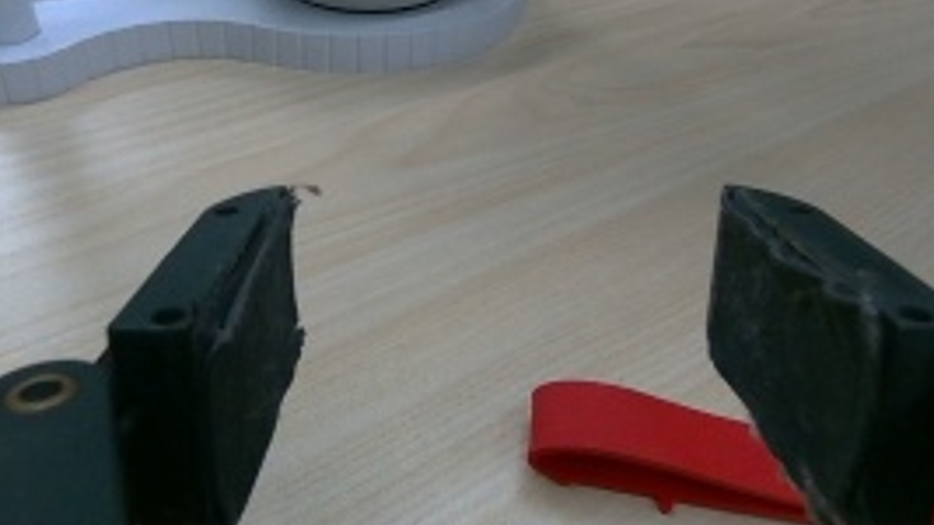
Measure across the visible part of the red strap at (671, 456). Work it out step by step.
True span ≈ 2.1 cm
Opposite edges: (658, 507), (685, 406)
Apparent span = √((685 - 658)² + (507 - 406)²) = 105 px
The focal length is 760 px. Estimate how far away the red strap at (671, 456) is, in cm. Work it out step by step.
Distance = focal length × true span / apparent span = 760 × 2.1 / 105 = 15.2 cm
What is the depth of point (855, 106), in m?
0.297
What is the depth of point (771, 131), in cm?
27.7
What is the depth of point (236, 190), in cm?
22.3
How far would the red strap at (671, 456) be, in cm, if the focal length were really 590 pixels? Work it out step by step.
Distance = focal length × true span / apparent span = 590 × 2.1 / 105 = 11.8 cm
